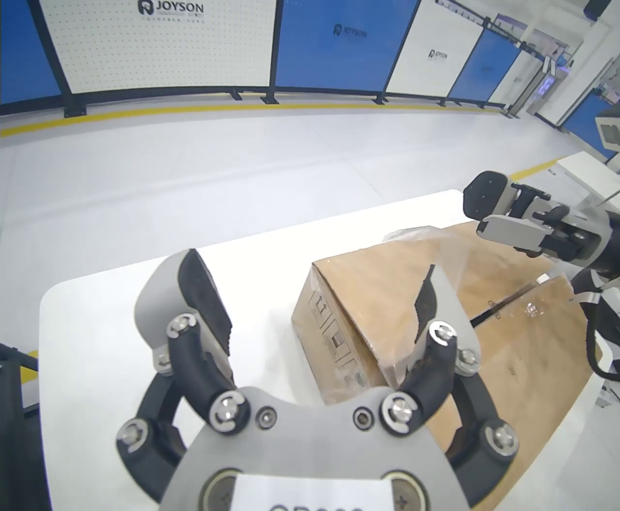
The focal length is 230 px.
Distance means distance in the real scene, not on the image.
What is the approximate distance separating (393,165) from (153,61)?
6.507 feet

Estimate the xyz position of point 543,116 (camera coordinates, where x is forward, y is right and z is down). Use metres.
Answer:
(4.675, 5.073, -3.122)

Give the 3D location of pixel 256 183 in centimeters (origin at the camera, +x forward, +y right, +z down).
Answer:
(147.9, -37.8, -47.1)

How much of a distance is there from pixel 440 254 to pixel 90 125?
2199 mm

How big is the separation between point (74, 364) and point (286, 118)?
2264 millimetres

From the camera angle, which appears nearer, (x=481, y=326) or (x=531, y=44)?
(x=481, y=326)

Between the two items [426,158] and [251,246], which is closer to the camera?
[251,246]

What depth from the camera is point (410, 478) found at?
48 millimetres

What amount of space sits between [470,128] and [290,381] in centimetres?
416.3

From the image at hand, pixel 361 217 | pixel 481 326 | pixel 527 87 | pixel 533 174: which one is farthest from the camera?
pixel 527 87

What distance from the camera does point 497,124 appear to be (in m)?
3.771

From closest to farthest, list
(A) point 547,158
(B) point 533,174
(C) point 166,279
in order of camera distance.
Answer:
(C) point 166,279
(B) point 533,174
(A) point 547,158

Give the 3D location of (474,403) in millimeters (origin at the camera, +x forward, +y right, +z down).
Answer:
(70, 50, 47)

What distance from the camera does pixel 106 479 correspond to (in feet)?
0.708

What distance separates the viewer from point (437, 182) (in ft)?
6.672

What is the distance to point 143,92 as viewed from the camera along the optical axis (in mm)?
1637

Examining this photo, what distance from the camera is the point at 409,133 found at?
2.514 meters

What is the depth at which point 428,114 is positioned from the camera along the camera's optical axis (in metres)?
3.085

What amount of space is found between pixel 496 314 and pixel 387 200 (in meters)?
1.584

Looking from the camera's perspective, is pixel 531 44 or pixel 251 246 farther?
pixel 531 44

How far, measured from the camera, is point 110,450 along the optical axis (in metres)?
0.231

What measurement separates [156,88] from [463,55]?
3.764 meters

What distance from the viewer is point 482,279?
0.259 m
